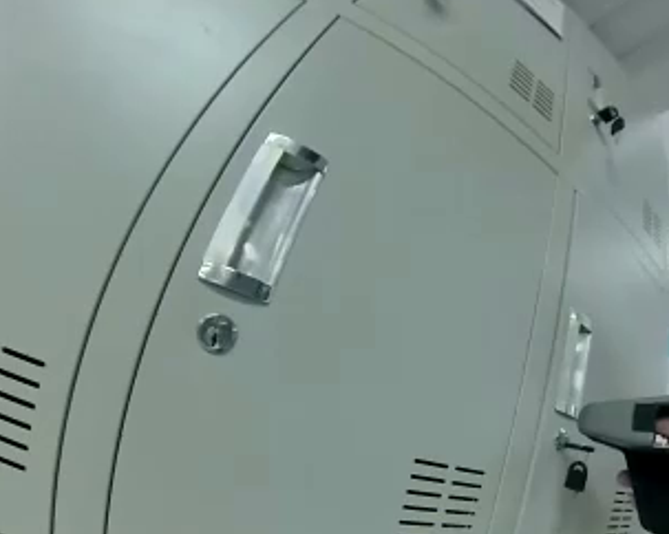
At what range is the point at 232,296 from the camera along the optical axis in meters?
0.196

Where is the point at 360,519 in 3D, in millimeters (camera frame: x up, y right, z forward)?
(-153, 7, 169)

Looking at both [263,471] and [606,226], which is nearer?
[263,471]

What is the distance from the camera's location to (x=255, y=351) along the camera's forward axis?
190 mm

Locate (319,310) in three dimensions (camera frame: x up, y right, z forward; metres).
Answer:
(-0.025, -0.010, 0.206)

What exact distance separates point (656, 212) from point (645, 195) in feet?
0.139

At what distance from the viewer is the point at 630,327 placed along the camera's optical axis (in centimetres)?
30.2

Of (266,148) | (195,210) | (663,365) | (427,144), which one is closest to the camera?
(195,210)

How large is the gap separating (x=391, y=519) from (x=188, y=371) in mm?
154

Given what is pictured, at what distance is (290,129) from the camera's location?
0.239 metres

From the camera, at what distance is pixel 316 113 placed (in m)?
0.249

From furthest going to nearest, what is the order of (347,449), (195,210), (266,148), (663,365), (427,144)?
(663,365) → (427,144) → (266,148) → (195,210) → (347,449)

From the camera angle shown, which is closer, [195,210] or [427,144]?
[195,210]

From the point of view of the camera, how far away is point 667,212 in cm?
43.1

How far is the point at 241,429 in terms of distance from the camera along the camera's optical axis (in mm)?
174

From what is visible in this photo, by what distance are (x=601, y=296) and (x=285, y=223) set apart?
1.079ft

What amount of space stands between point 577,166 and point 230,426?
1.422 ft

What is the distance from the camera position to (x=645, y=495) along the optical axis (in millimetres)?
121

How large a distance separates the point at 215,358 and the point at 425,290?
0.140 meters

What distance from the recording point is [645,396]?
284 millimetres

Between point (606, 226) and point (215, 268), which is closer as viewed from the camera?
point (215, 268)

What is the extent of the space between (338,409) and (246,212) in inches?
5.07

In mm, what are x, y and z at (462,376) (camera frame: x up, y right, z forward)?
(-76, 90, 218)
